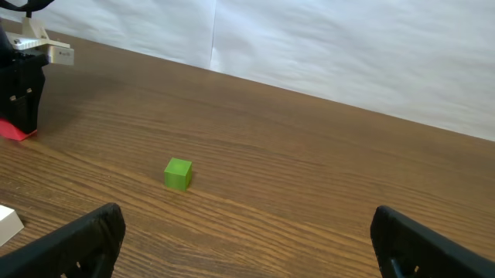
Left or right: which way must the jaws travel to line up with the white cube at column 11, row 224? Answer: Left!
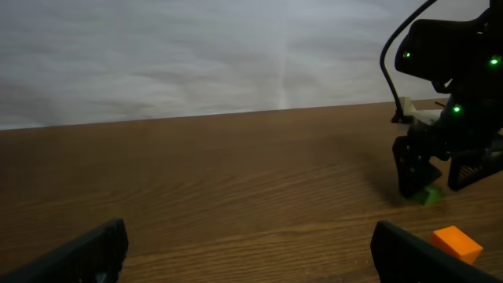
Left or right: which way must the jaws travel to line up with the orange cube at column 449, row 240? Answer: Right!
